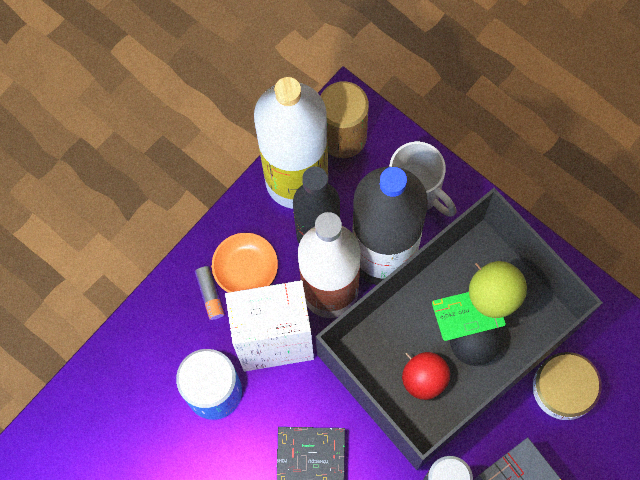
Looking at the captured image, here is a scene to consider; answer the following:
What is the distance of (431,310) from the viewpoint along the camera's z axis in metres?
1.662

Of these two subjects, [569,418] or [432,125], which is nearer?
[569,418]

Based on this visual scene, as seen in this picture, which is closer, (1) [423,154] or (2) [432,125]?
(1) [423,154]

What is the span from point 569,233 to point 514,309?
852 millimetres

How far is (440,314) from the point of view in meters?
1.585

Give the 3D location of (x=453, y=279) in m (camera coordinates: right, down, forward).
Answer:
(0.181, 0.053, 1.674)

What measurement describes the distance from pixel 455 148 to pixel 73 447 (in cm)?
108.5

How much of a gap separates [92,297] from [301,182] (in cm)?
85.8

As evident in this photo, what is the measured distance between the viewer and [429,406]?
5.333ft

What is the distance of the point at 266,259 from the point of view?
168.3 cm

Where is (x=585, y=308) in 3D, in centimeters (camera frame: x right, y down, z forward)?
(34.3, 8.8, 159.8)

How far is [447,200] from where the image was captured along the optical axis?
1.635 metres

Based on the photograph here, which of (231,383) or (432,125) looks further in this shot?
(432,125)

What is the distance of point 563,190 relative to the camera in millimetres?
2386

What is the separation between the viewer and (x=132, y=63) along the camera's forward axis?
247.6cm

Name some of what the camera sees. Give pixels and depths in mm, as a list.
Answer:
- battery [209, 293]: 1655 mm

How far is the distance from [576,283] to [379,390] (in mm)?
293

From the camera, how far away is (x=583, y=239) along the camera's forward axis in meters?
2.357
